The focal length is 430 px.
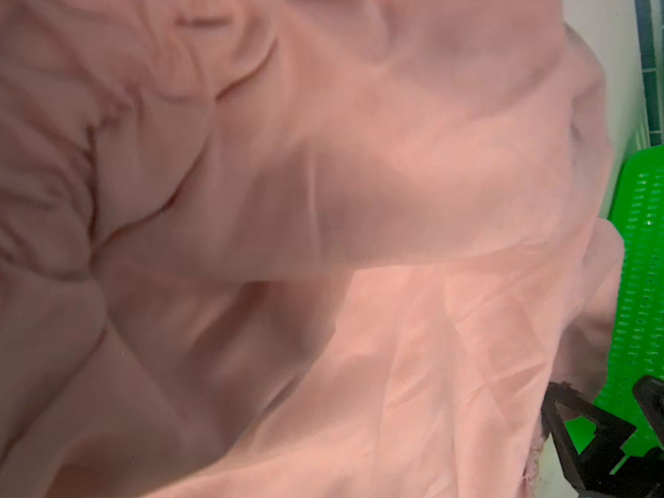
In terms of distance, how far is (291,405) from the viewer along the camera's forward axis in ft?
0.45

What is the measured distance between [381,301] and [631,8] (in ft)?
1.46

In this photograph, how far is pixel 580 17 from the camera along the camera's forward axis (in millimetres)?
374

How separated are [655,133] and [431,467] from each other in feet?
2.08

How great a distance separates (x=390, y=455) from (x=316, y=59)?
14.7 centimetres

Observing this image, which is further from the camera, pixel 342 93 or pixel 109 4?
pixel 342 93

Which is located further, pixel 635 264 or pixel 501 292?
pixel 635 264

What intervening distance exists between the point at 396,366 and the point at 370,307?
0.03 m

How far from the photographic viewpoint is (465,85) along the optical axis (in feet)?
0.46

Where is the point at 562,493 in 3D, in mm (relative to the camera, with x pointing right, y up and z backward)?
(277, -289, -607)

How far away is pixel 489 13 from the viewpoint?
0.15m

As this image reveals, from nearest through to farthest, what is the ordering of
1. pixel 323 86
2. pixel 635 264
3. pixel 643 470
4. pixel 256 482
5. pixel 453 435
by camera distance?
pixel 323 86
pixel 256 482
pixel 453 435
pixel 643 470
pixel 635 264

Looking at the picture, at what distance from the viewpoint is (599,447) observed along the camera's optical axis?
406 millimetres

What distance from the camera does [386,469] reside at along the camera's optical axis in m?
0.18

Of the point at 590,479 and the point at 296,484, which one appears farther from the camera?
the point at 590,479

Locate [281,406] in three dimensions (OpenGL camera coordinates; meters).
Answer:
(-0.016, -0.047, -0.132)

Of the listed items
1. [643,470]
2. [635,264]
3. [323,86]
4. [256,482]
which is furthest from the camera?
[635,264]

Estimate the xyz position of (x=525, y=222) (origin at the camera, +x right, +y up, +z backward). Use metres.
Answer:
(0.064, 0.007, -0.176)

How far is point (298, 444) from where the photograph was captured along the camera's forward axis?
5.53 inches

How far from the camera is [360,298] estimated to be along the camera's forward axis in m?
0.16

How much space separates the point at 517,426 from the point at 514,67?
0.632 ft

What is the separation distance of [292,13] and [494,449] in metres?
0.25

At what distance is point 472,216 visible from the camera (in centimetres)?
15.5
